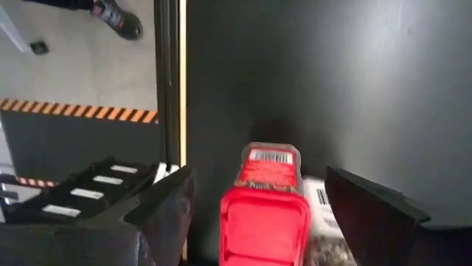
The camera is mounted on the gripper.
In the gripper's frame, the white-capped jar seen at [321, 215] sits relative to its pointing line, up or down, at 54 millimetres down.
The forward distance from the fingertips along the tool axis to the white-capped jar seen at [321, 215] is 38 millimetres.
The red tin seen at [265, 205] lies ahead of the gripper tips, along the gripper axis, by 9 millimetres.
